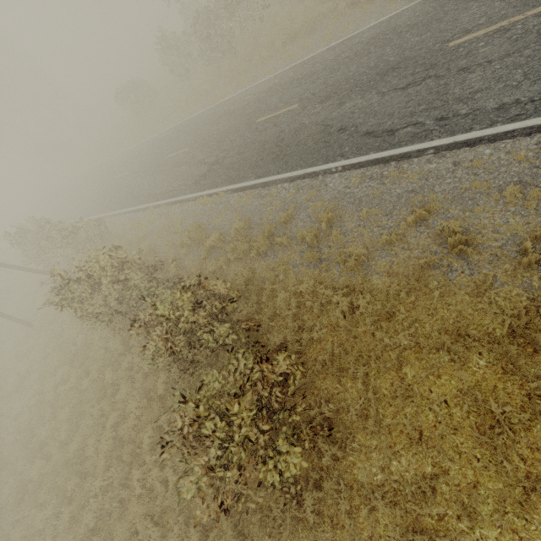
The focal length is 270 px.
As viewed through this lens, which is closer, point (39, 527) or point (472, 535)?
point (472, 535)

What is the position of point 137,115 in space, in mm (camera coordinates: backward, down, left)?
(-25281, -14497, 12443)

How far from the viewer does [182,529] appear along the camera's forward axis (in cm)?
615

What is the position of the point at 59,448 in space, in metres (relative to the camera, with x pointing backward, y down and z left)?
(-10.28, 6.76, 8.02)

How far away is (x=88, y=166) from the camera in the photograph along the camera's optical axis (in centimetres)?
3053

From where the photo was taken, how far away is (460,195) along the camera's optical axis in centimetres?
611

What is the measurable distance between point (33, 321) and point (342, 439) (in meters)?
21.7

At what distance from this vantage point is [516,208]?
17.7 ft

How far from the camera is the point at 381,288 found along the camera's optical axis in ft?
20.7

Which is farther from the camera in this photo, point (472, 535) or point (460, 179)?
point (460, 179)

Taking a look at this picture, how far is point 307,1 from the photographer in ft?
51.8

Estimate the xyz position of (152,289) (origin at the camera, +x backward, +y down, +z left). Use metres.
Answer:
(-9.01, 0.63, 3.93)

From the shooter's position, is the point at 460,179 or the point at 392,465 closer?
the point at 392,465

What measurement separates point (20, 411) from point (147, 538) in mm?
11556

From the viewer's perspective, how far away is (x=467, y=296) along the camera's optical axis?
17.4ft

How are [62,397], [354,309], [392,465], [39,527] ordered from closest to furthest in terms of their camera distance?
[392,465] → [354,309] → [39,527] → [62,397]

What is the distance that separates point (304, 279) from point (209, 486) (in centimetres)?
470

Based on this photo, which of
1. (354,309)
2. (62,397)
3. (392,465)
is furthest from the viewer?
(62,397)

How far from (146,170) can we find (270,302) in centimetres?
1500

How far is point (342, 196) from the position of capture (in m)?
8.00

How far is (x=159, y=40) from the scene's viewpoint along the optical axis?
70.4 feet

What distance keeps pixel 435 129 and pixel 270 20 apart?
56.8 ft
